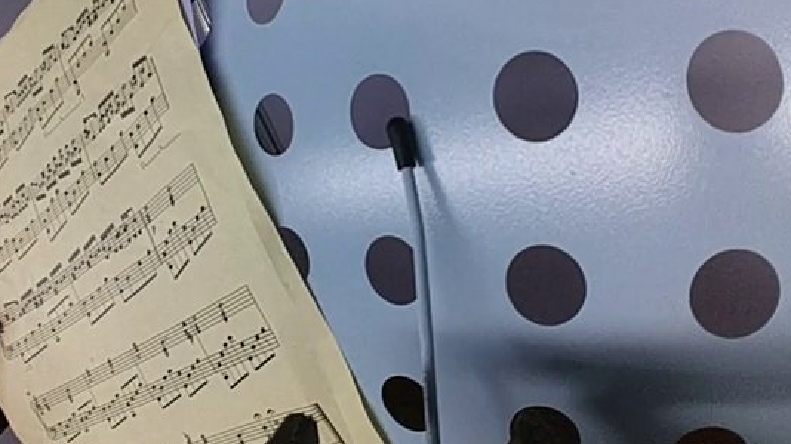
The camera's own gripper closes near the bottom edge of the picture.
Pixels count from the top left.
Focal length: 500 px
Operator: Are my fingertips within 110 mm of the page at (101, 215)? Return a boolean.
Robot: False
